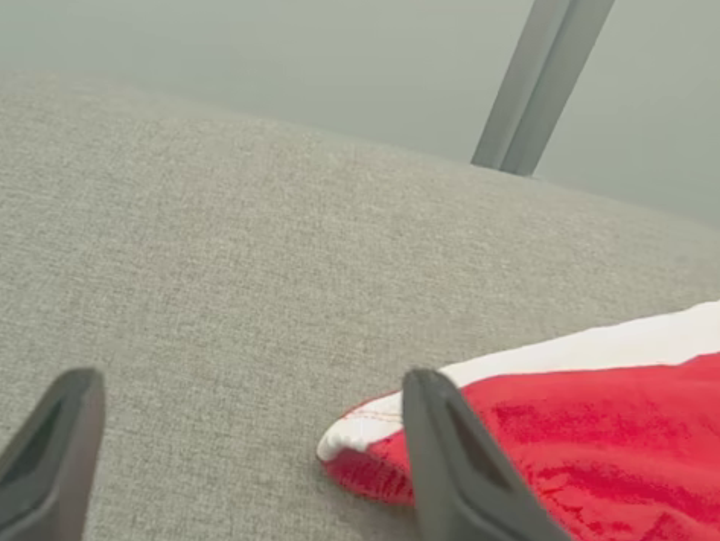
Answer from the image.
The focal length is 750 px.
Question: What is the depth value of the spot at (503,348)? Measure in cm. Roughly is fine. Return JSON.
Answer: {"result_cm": 30}

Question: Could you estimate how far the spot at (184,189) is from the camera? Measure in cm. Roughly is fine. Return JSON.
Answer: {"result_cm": 34}

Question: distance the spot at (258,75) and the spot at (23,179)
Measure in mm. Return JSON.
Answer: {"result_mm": 467}

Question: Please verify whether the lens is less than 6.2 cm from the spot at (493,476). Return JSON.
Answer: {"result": false}

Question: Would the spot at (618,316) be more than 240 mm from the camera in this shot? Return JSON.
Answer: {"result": true}

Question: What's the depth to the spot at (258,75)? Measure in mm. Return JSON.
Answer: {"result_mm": 751}

